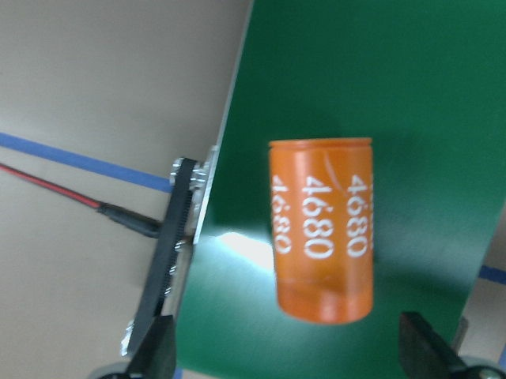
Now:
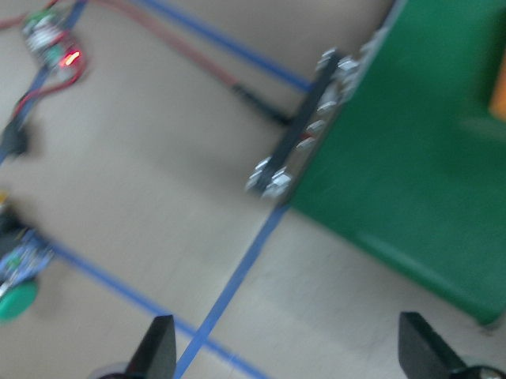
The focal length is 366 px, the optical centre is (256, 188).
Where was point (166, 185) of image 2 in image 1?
[74, 333]
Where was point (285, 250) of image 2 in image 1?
hidden
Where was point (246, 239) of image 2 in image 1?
hidden
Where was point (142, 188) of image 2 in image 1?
[53, 343]
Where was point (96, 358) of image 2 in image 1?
out of view
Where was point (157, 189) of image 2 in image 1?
[68, 340]
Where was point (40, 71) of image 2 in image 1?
out of view
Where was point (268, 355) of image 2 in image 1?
out of view
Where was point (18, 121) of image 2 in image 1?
out of view
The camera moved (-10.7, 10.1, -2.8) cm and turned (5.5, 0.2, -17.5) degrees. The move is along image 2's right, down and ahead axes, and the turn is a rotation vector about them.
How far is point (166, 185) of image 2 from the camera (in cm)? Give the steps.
In image 1: (74, 333)
Lens distortion: small
With the camera's turn undone = (74, 333) rotated by (-5.5, -0.2, 17.5) degrees = (24, 310)
Disparity in x = 24 - 166 = -142 px
Pixels from centre = 24 - 256 = -232 px
Depth = (focal length * move right - pixels from centre * move ahead) / disparity = (366 * (-10.7) - (-232) * (-2.8)) / (-142) = (-3916.2 - 649.6) / (-142) = -4565.8 / (-142) = 32.2 cm
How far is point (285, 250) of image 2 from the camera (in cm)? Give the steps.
In image 1: hidden, so can't triangulate
Estimated depth: about 31.3 cm
